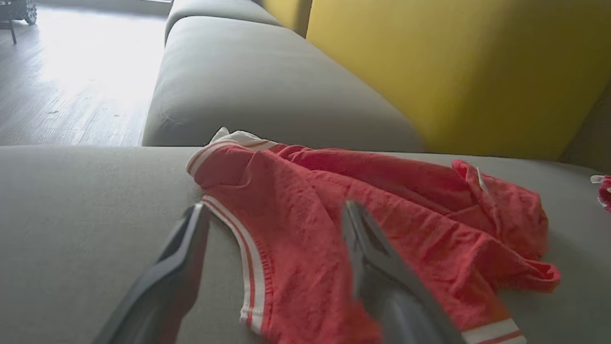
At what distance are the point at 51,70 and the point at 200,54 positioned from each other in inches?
42.38

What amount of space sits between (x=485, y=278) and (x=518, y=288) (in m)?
0.036

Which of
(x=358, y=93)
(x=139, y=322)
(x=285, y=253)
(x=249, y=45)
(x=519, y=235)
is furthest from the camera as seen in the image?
(x=249, y=45)

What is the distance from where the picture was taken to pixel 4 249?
0.233 m

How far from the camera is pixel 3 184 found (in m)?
0.299

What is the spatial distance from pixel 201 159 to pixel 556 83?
0.665 meters

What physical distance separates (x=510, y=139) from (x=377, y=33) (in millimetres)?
440

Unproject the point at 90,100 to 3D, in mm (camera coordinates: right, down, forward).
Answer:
(-846, -280, 1234)

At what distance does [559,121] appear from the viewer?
0.697 metres

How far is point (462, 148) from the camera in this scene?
0.708m

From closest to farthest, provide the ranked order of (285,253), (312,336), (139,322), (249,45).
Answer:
1. (139,322)
2. (312,336)
3. (285,253)
4. (249,45)

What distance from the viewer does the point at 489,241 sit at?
276 mm

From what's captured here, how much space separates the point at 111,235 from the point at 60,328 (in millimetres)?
82

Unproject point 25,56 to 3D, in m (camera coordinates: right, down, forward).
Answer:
(-1.374, -0.569, 1.483)

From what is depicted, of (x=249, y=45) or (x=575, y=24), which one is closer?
(x=575, y=24)

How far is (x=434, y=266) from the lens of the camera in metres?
0.283

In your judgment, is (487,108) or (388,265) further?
(487,108)

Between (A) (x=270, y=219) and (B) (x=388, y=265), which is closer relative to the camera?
(B) (x=388, y=265)

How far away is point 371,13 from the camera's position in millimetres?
959

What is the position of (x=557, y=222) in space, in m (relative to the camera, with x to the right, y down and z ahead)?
(0.288, 0.057, 0.411)

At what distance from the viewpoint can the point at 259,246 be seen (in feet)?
0.907

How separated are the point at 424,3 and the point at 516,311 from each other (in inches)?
27.39

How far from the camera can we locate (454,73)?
676 millimetres
